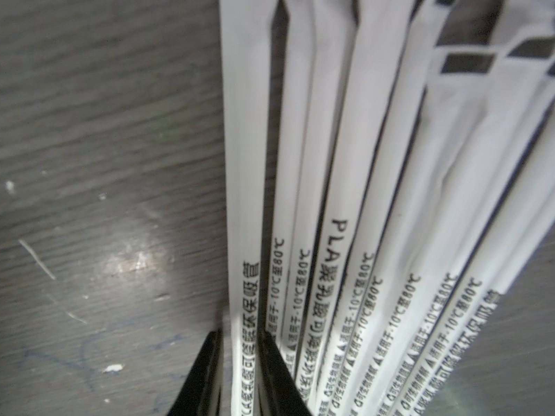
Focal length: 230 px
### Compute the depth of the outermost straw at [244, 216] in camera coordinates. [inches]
3.0 in

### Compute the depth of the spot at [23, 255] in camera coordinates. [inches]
2.6 in

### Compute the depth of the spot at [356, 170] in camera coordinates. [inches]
2.8 in

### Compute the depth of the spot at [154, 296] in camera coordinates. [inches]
3.3 in

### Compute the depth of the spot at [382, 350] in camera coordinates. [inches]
4.3 in

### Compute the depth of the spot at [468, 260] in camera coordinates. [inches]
3.9 in

